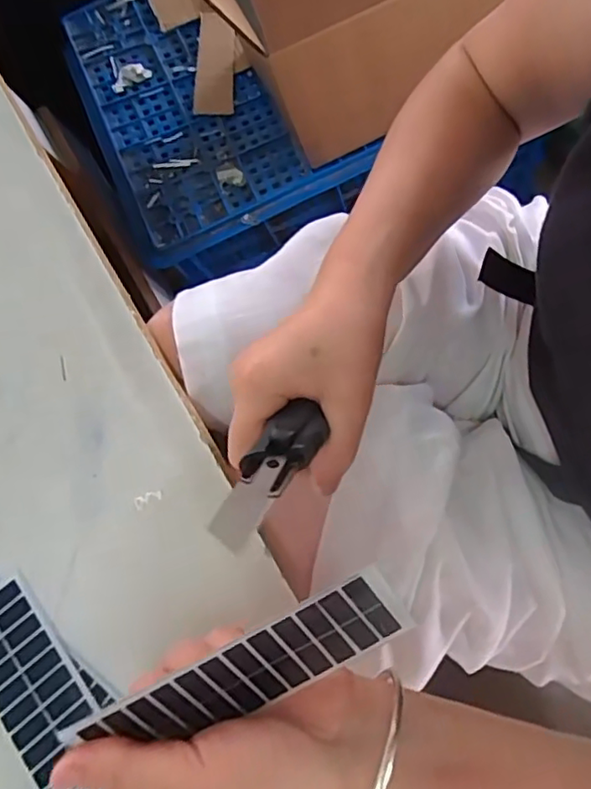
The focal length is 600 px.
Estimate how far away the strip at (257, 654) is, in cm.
24.0
